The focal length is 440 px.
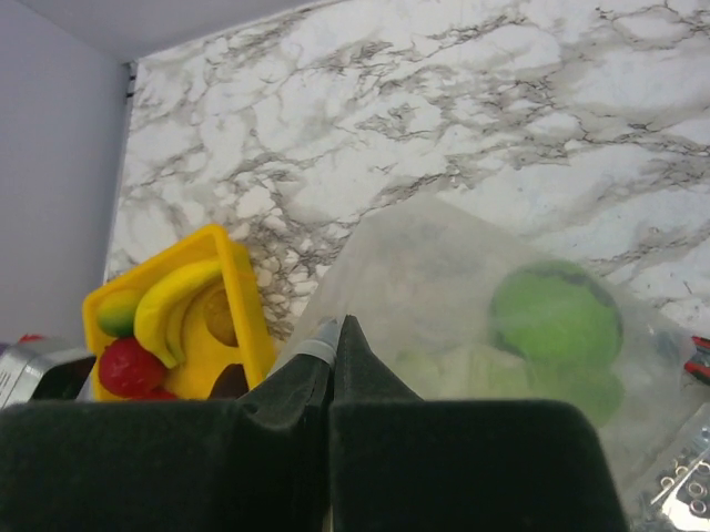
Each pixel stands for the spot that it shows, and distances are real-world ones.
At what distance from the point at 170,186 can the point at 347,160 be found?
28.2 cm

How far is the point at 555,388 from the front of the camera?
0.337m

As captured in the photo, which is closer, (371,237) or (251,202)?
(371,237)

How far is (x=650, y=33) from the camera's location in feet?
1.245

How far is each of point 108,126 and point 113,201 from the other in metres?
0.121

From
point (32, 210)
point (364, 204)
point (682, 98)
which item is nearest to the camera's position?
point (682, 98)

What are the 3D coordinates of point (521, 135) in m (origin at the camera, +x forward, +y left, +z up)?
(0.416, -0.157, 0.127)

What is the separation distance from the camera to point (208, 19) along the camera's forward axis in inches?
23.71

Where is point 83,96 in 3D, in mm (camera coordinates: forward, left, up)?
(669, 426, 267)

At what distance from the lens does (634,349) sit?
1.100 ft

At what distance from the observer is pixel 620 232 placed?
1.211 ft

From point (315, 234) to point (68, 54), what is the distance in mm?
504

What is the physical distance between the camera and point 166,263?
20.55 inches

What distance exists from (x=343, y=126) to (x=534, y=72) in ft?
0.683

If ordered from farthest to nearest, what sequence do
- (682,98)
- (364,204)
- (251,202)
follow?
(251,202)
(364,204)
(682,98)

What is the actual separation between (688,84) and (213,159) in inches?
20.63

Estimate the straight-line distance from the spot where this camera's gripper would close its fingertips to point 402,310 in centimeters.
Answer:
27.7

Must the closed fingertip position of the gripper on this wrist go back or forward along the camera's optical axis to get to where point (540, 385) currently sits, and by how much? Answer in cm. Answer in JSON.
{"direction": "forward", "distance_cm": 18.8}

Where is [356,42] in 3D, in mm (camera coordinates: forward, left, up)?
(512, 1, 267)

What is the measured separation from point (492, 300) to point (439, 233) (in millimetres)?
85

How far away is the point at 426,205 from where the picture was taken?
0.447m

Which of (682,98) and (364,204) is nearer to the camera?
(682,98)

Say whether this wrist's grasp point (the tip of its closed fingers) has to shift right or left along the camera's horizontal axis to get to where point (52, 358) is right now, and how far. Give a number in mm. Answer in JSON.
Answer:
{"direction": "left", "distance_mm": 146}

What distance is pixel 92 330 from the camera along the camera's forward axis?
555 mm

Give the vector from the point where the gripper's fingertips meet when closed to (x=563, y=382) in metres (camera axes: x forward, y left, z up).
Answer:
(0.187, -0.166, -0.070)

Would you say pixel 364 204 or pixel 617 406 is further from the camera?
pixel 364 204

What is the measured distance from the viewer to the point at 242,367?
46.8cm
